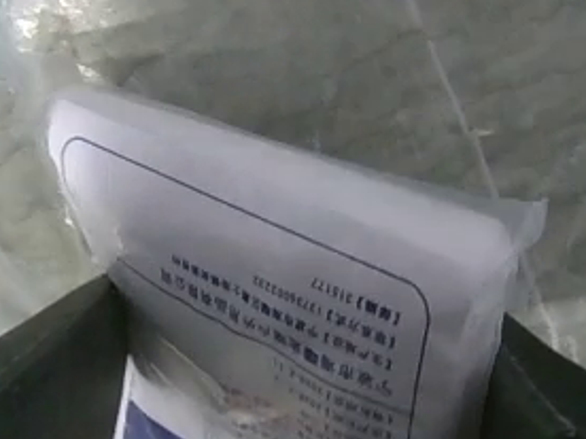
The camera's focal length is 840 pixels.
1. How far is the surface at (300,170) away from the surface at (544,7)? Reply in plain English.
Around 0.043 meters, point to point.
2. Find the distance between the surface at (183,302) and the camera. Reply in plain English.
Roughly 0.123 meters from the viewpoint.
3. What's the 3D distance the surface at (274,342) to the surface at (523,389)? Reply in plain English.
I'd say 0.036 meters.
4. Distance of the surface at (202,359) from the lens? Reply in plain English.
Somewhere near 0.126 meters.
5. Depth reading at the surface at (444,221)? Reply in plain English.
About 0.097 meters.
